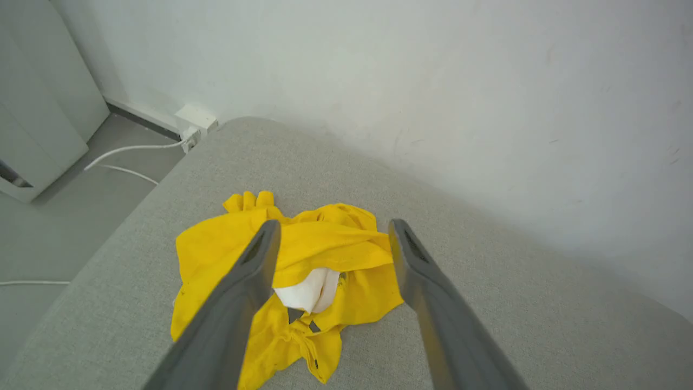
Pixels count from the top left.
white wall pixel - column 405, row 80
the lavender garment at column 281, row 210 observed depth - not found
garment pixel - column 216, row 255
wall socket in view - yep
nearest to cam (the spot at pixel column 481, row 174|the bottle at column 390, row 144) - not in this picture
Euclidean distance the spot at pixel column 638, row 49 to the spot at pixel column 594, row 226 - 14.8 inches
